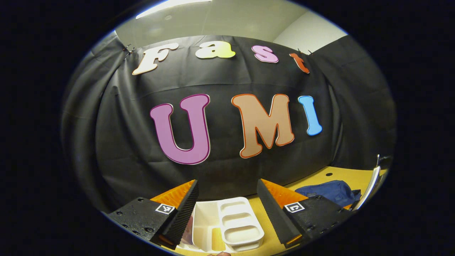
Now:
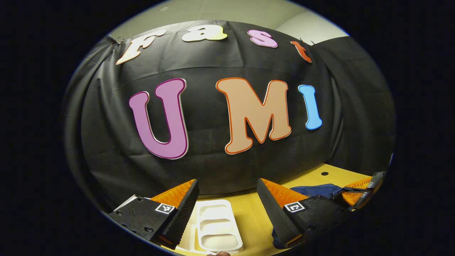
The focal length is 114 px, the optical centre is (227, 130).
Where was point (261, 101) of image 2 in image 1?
[268, 113]
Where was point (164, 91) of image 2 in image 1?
[189, 104]
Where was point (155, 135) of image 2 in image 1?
[177, 143]
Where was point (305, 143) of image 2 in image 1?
[307, 148]
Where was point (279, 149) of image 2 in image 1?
[285, 154]
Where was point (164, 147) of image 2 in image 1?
[185, 153]
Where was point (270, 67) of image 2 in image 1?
[273, 83]
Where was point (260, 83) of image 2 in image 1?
[265, 97]
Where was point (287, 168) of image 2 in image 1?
[293, 170]
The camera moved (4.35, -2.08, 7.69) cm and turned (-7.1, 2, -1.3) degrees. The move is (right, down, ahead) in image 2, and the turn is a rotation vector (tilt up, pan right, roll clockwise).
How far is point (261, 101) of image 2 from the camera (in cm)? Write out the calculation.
Same point in image 1: (268, 113)
Lens distortion: too large to triangulate
Depth ≈ 42.2 cm
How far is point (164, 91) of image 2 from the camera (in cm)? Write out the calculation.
Same point in image 1: (189, 104)
Lens distortion: too large to triangulate
Depth ≈ 29.4 cm
